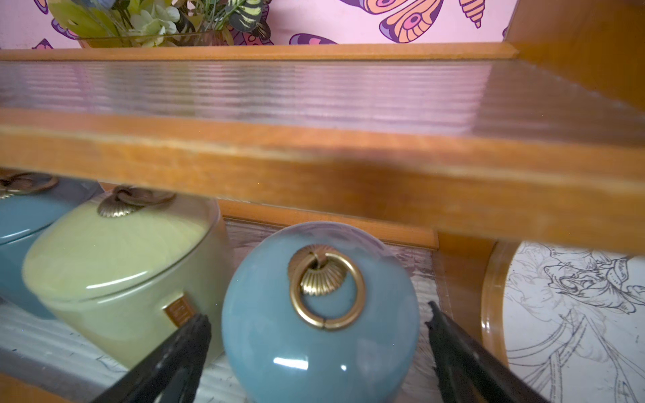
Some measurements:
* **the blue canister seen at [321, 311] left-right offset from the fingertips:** 1 millimeter to the right
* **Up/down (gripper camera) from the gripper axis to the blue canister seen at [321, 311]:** Up
